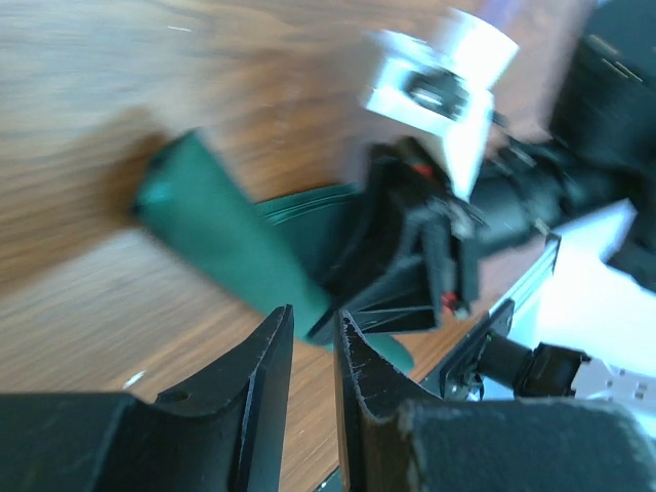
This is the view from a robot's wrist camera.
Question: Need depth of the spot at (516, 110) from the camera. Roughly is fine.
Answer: 436 mm.

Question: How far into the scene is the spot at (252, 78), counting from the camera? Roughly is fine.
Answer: 199 mm.

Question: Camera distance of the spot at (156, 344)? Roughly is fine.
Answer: 207 mm.

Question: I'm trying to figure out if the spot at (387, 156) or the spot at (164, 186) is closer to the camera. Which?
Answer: The spot at (164, 186).

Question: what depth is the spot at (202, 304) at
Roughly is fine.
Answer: 220 mm.

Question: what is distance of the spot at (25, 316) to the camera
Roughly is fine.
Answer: 160 mm.

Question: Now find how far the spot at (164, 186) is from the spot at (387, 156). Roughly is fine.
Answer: 113 mm.

